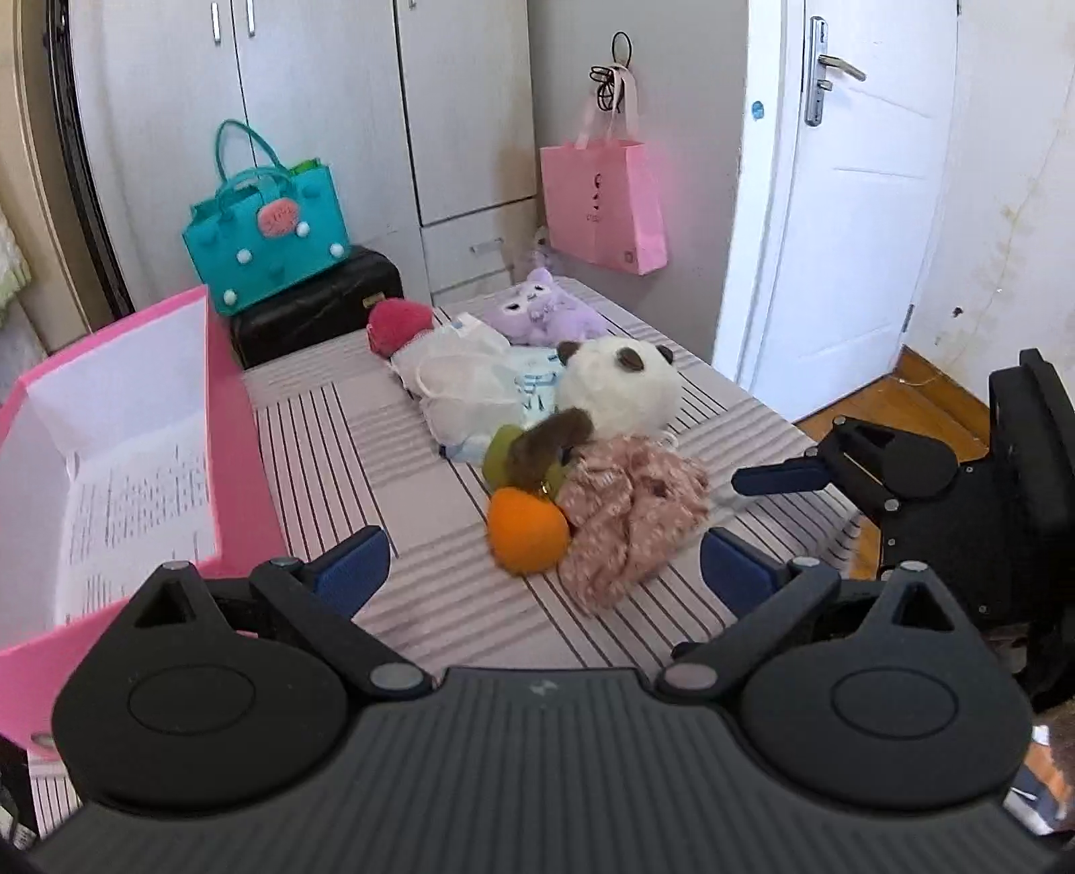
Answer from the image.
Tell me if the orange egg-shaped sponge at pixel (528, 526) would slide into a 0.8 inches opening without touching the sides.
No.
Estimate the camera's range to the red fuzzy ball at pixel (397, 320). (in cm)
Approximately 41.3 centimetres.
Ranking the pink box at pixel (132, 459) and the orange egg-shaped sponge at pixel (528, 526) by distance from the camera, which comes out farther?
The pink box.
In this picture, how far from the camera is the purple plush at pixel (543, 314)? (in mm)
Approximately 404 millimetres.
